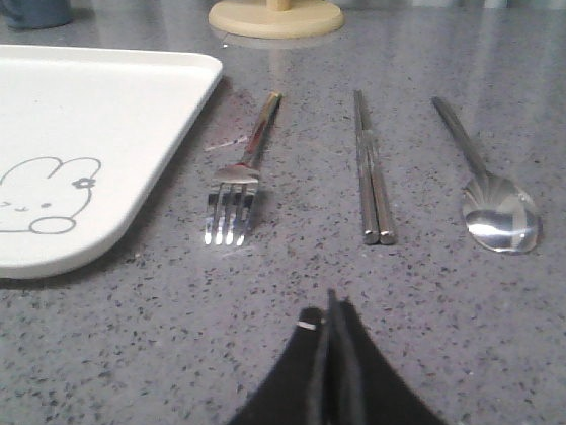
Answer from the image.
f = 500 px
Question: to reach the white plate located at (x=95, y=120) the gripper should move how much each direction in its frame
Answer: left: 15.3 cm, up: 0.8 cm, forward: 23.1 cm

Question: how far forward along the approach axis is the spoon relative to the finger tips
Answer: 13.9 cm

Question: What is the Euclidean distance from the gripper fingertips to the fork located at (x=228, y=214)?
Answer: 13.3 cm

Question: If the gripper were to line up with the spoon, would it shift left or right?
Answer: right

